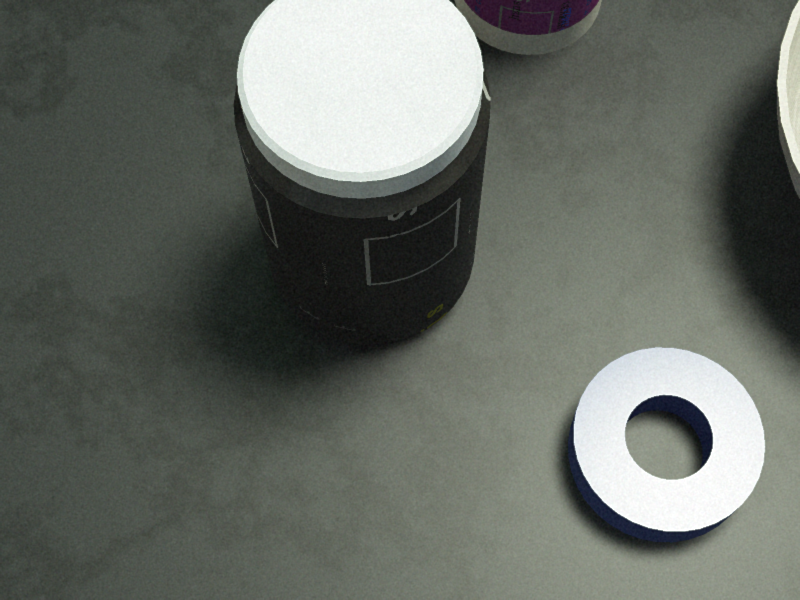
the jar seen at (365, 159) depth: 0.389 m.
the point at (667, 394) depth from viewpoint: 0.485 m.
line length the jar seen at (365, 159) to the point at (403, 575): 0.168 m.
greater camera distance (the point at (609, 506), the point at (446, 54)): The point at (609, 506).
